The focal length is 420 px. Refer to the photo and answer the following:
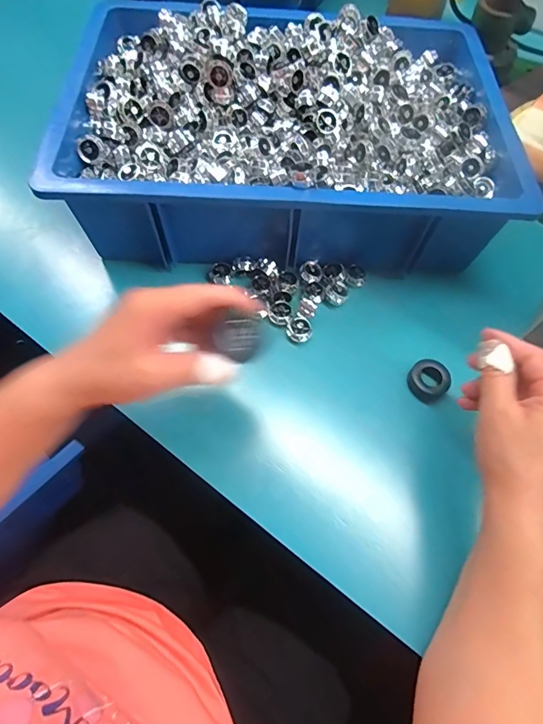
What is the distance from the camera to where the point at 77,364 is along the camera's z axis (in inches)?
11.34

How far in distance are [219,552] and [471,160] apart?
54.6 centimetres

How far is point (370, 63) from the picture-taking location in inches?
16.96

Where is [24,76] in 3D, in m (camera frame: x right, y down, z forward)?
(-0.581, -0.675, 0.993)

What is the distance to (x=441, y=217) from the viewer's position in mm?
372

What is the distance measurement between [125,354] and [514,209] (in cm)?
35.0

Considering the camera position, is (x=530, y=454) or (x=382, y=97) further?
(x=382, y=97)

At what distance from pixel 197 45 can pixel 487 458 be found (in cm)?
48.2

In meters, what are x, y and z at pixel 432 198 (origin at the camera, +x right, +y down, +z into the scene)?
(0.143, -0.146, 0.363)

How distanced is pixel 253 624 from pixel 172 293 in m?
0.40

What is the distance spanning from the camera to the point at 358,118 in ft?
1.42

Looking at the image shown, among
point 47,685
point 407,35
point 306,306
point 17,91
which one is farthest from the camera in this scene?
point 17,91

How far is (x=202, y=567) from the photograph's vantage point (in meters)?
0.54

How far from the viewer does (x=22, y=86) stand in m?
1.01

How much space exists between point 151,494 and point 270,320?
0.986 feet

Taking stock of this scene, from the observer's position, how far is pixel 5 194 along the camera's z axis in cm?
132.0

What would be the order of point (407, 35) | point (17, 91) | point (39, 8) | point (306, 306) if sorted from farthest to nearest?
point (17, 91) → point (39, 8) → point (407, 35) → point (306, 306)

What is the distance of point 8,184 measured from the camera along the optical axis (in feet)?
4.24

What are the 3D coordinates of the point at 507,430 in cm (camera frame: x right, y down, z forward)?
(15.9, 4.6, 27.6)

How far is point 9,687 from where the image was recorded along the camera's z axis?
24.5 cm

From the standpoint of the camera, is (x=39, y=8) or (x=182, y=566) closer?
(x=182, y=566)

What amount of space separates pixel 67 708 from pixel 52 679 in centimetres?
1.9

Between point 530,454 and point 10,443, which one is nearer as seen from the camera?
point 530,454
